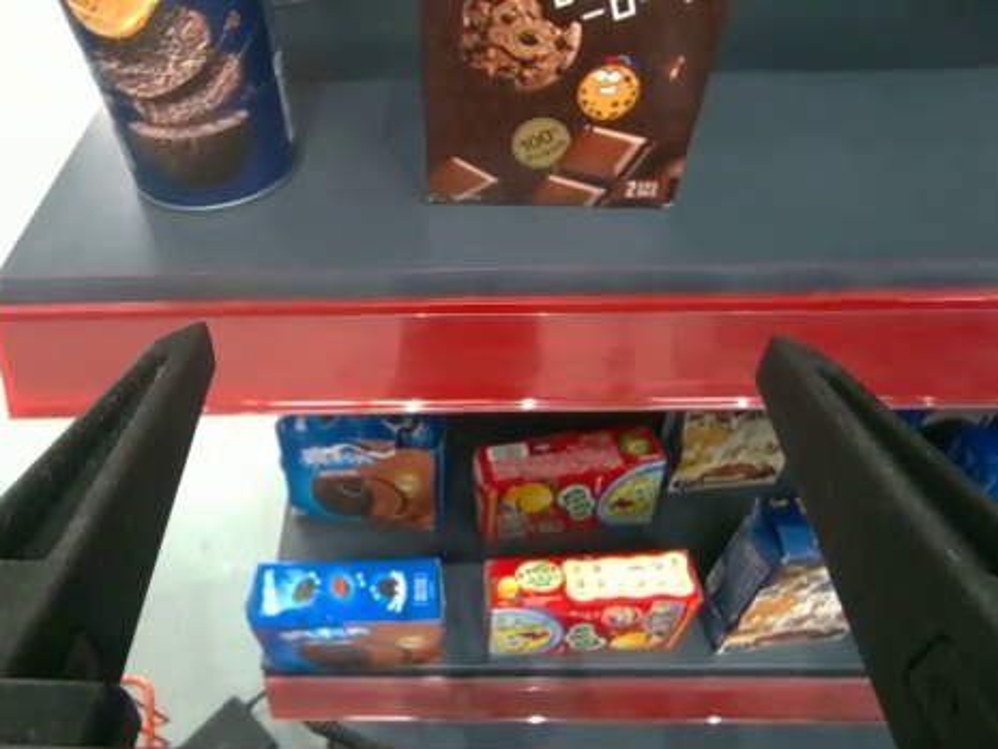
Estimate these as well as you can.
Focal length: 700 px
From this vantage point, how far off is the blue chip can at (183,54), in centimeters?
21.1 centimeters
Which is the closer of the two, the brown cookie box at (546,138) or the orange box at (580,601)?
the brown cookie box
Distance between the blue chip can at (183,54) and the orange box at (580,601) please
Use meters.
0.388 meters
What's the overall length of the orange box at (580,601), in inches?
5.6 inches
